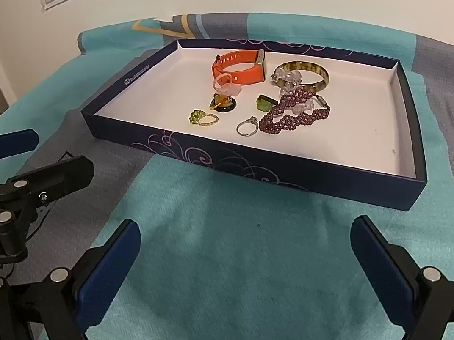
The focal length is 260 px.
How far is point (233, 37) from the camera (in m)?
0.389
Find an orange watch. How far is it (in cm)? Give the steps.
Pixel: (255, 74)
Edges: (211, 68), (264, 67)
Span in pixels = √((264 - 211)² + (68 - 67)²) = 53 px
Physical span ≈ 5.9 cm
Depth = focal length × physical span / span in pixels = 260 × 5.9 / 53 = 28.9 cm
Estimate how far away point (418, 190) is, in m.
0.132
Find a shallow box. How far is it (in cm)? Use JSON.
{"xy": [366, 152], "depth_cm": 19.1}
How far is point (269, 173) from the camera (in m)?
0.172
